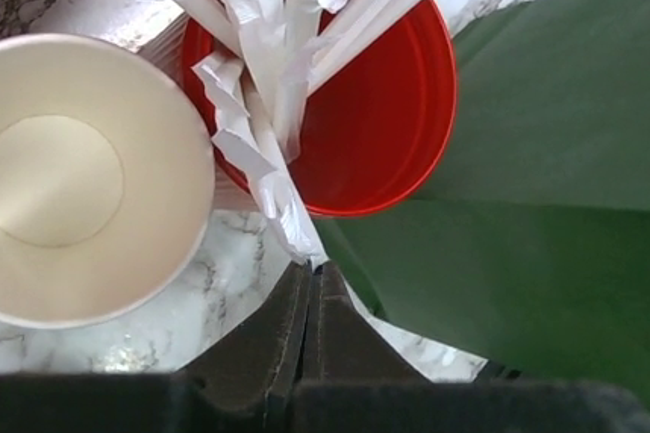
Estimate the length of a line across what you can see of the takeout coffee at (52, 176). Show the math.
Actual size ≈ 8.5 cm
Endpoints: (52, 35), (52, 326)
Size in the image = 326 - 35 = 291 px
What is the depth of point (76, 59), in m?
0.190
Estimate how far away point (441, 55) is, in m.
0.244
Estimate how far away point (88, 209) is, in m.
0.276
